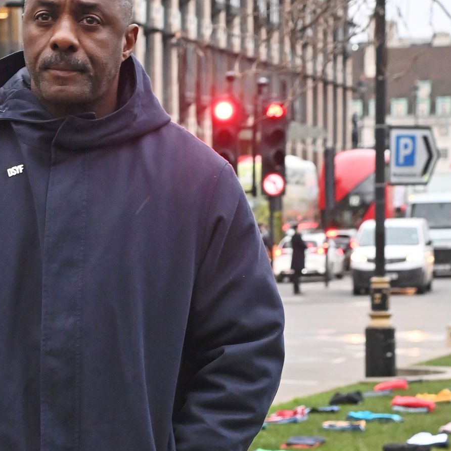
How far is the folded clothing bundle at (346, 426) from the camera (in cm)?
1171.9
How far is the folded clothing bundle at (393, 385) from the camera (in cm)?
1452.3
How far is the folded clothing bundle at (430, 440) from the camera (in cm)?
1046.1
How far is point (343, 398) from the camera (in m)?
13.523
